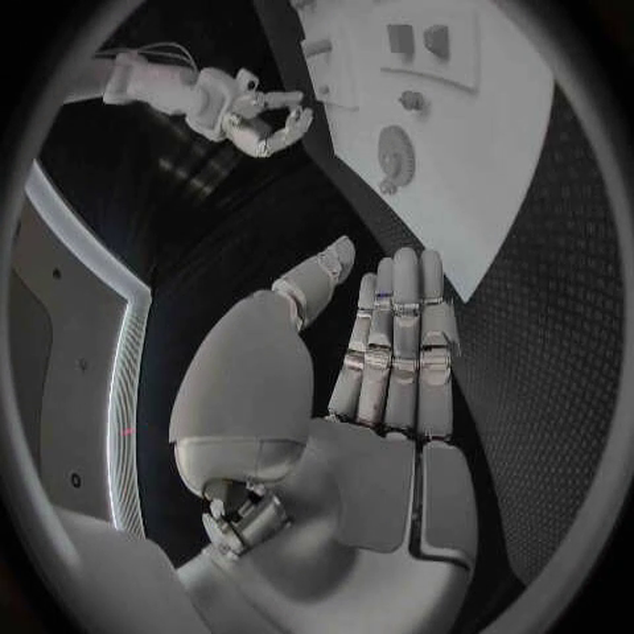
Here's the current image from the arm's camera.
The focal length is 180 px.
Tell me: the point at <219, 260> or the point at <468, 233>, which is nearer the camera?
Going with the point at <468, 233>.

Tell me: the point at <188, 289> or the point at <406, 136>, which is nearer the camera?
Going with the point at <406, 136>.

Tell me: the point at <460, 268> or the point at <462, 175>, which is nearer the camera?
Going with the point at <462, 175>.

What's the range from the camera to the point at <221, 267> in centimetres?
It's about 114.7 cm away.

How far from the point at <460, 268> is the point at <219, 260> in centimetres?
~139.0 cm

